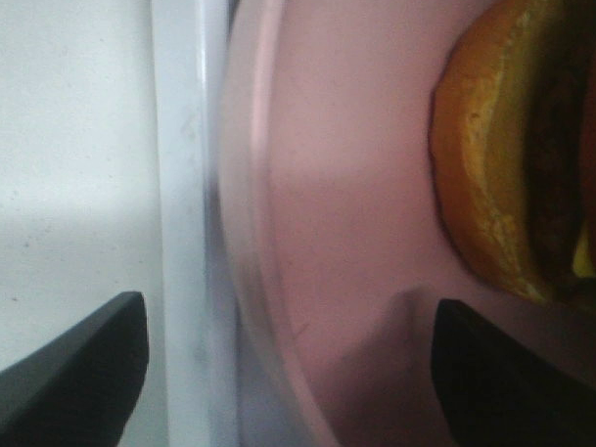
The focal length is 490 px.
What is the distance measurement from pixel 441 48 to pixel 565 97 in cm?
3.5

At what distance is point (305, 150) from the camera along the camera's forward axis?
0.367 feet

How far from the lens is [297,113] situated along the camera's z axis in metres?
0.109

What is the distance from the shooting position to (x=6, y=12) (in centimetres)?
12.1

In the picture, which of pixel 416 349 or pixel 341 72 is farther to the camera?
pixel 416 349

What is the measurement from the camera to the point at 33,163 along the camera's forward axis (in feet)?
0.420

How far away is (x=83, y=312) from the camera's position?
5.42 inches

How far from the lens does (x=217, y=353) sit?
12.0 cm

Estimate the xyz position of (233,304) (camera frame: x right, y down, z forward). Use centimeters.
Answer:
(-1.6, 2.0, 12.0)

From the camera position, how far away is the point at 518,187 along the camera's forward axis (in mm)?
127

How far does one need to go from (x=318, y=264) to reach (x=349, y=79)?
4.6 cm

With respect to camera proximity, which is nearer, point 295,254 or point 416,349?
point 295,254

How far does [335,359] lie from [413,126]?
65mm

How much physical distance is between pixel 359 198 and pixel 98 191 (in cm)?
7.2

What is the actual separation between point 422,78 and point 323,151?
1.59 inches

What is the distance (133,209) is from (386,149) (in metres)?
0.074

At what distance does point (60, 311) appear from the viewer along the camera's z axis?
0.134 m

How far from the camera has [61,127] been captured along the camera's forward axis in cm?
13.0

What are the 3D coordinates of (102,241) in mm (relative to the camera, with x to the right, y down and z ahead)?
(-55, 5, 139)

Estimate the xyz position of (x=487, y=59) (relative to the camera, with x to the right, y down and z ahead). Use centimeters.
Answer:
(4.8, -4.1, 12.3)

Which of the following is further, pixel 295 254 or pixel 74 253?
pixel 74 253
